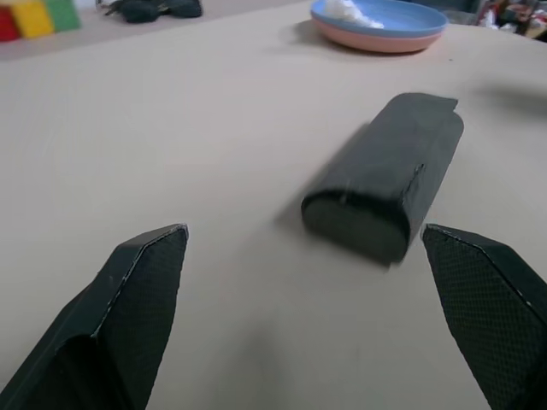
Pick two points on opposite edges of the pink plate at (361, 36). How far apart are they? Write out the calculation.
True size ~ 14.3 cm
Opposite edges: (322, 33), (430, 44)
Apparent size = sqrt((430 - 322)**2 + (44 - 33)**2) = 109 px
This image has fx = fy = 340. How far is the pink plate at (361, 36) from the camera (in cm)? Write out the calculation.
Depth = focal length * true size / apparent size = 340 * 14.3 / 109 = 44.6 cm
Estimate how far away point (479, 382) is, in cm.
7.4
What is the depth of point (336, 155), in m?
0.26
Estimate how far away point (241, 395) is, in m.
0.12
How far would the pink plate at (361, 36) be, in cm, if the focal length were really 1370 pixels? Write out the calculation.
Depth = focal length * true size / apparent size = 1370 * 14.3 / 109 = 179.7 cm
